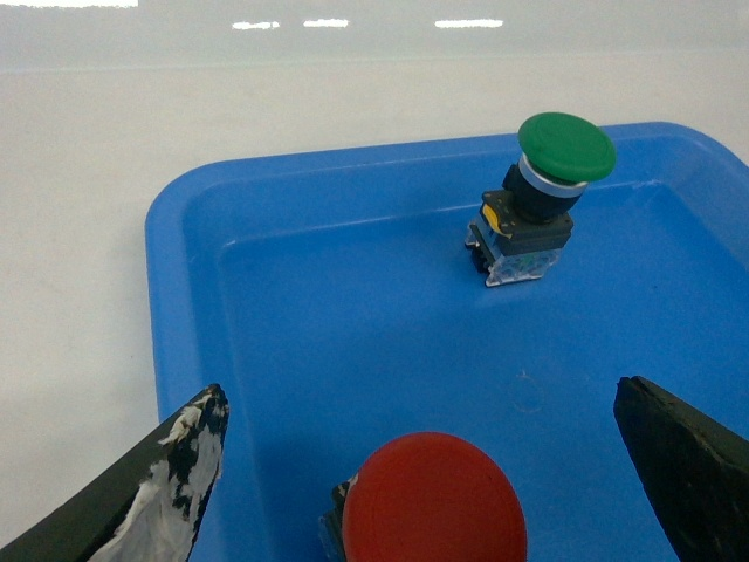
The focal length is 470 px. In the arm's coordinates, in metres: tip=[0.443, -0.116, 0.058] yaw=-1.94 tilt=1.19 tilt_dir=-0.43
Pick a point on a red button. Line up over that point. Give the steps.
Red button: pixel (427, 500)
Where the gripper would land: (415, 415)
Error right in the picture ≈ 0.001 m
Error up in the picture ≈ -0.018 m
Picture right, in the arm's axes = (cos(yaw), sin(yaw)) = (cos(-1.94), sin(-1.94)) = (-0.361, -0.933)
Picture up, in the arm's axes = (-sin(yaw), cos(yaw)) = (0.933, -0.361)
Move = error right × picture right + error up × picture up = 0.001 × (-0.361, -0.933) + (-0.018) × (0.933, -0.361) = (-0.017, 0.006) m
New position = tip + move = (0.443, -0.116) + (-0.017, 0.006) = (0.426, -0.110) m
Length of the move = √((-0.017)² + 0.006²) = 0.018 m
Lined up to begin with (within 0.02 m)? 0.018 < 0.02, so yes
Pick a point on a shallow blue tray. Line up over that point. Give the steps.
Shallow blue tray: pixel (318, 289)
Where the gripper would land: (415, 415)
Error right in the picture ≈ -0.026 m
Error up in the picture ≈ 0.087 m
Picture right, in the arm's axes = (cos(yaw), sin(yaw)) = (cos(-1.94), sin(-1.94)) = (-0.361, -0.933)
Picture up, in the arm's axes = (-sin(yaw), cos(yaw)) = (0.933, -0.361)
Move = error right × picture right + error up × picture up = -0.026 × (-0.361, -0.933) + 0.087 × (0.933, -0.361) = (0.091, -0.007) m
New position = tip + move = (0.443, -0.116) + (0.091, -0.007) = (0.534, -0.123) m
Length of the move = √(0.091² + (-0.007)²) = 0.091 m
Lined up to begin with (within 0.02 m)? 0.091 ≥ 0.02, so no
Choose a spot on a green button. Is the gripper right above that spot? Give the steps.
Green button: pixel (565, 146)
Where the gripper would land: (415, 415)
Error right in the picture ≈ 0.063 m
Error up in the picture ≈ 0.107 m
Picture right, in the arm's axes = (cos(yaw), sin(yaw)) = (cos(-1.94), sin(-1.94)) = (-0.361, -0.933)
Picture up, in the arm's axes = (-sin(yaw), cos(yaw)) = (0.933, -0.361)
Move = error right × picture right + error up × picture up = 0.063 × (-0.361, -0.933) + 0.107 × (0.933, -0.361) = (0.077, -0.097) m
New position = tip + move = (0.443, -0.116) + (0.077, -0.097) = (0.520, -0.213) m
Length of the move = √(0.077² + (-0.097)²) = 0.124 m
Lined up (within 0.02 m)? 0.124 ≥ 0.02, so no
